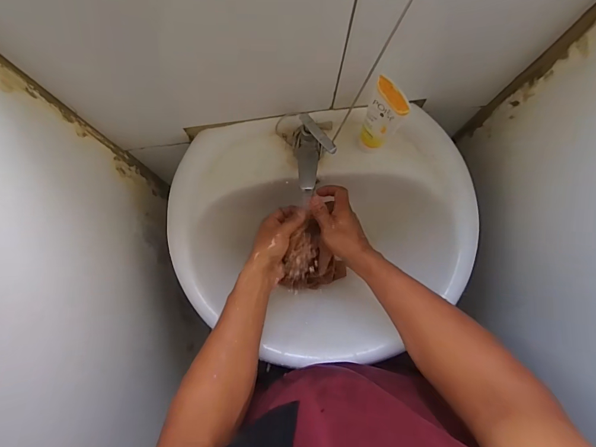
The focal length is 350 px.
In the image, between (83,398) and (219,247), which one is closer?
(83,398)

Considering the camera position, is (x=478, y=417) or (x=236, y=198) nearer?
(x=478, y=417)

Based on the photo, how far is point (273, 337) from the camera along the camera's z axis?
1.809 ft

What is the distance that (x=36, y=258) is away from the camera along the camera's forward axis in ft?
1.200

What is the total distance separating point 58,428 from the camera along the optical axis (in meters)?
0.372

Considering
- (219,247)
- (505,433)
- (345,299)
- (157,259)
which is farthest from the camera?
(157,259)

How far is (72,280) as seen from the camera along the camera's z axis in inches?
16.79

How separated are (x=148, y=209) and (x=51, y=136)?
0.280m

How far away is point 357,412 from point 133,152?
0.645 meters

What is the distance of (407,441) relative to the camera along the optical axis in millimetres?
278

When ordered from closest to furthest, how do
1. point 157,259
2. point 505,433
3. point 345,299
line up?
point 505,433, point 345,299, point 157,259

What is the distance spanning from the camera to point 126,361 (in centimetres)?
51.7

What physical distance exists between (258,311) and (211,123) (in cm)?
31.4

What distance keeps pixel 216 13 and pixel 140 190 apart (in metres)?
0.349

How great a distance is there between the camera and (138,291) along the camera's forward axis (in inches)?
24.08

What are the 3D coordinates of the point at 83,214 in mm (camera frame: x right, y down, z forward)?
(-302, -12, 470)

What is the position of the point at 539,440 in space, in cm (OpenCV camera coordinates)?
(17.7, 16.1, 27.7)

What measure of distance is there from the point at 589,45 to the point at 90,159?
0.644m

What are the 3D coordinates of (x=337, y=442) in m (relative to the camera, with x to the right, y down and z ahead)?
(0.031, 0.182, 0.297)

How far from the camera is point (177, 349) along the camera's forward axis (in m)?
0.702

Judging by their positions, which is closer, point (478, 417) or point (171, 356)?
point (478, 417)

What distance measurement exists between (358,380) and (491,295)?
0.360 metres

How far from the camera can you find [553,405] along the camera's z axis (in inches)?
12.20
